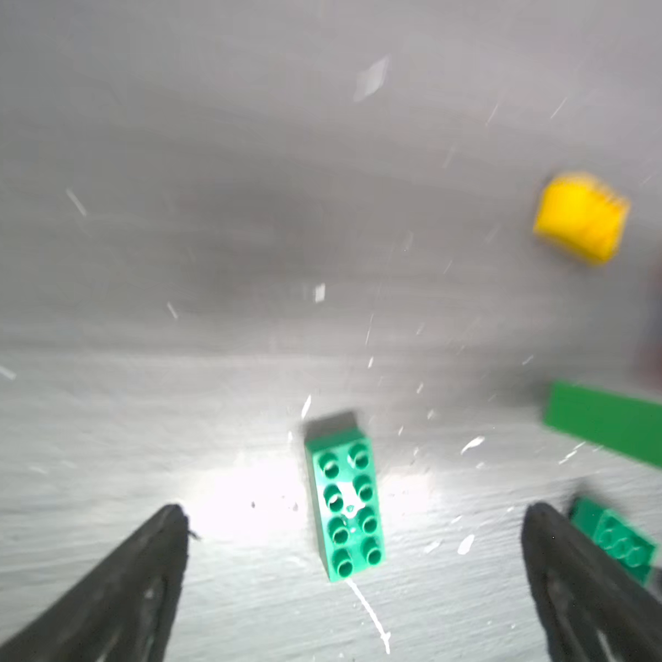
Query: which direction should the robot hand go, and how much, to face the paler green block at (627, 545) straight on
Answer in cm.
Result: 18.6 cm right, 15.0 cm down
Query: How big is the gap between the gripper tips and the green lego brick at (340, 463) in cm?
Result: 9.0 cm
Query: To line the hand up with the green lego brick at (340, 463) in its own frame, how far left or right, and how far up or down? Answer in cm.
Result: 0.4 cm left, 5.5 cm down
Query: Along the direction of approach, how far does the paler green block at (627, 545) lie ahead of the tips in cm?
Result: 9.3 cm
